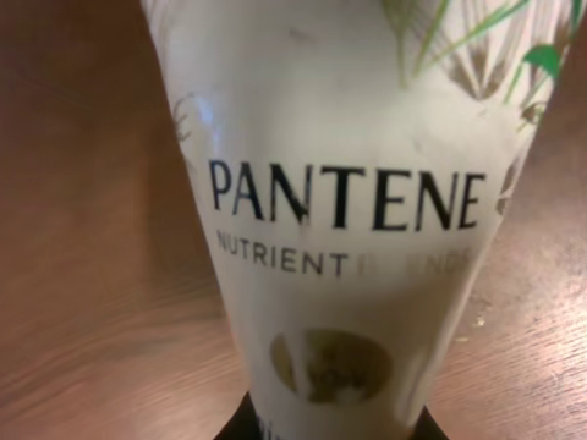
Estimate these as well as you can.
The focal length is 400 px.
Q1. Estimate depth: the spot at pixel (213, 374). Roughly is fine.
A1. 220mm

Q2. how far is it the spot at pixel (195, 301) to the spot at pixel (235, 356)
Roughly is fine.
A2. 37mm

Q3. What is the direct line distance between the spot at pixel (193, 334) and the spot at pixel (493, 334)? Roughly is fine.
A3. 150mm

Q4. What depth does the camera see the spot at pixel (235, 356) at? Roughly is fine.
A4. 213mm

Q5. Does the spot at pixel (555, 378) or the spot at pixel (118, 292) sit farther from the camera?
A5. the spot at pixel (118, 292)

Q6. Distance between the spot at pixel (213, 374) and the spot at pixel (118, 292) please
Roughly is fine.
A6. 67mm

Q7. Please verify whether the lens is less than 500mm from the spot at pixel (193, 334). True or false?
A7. true

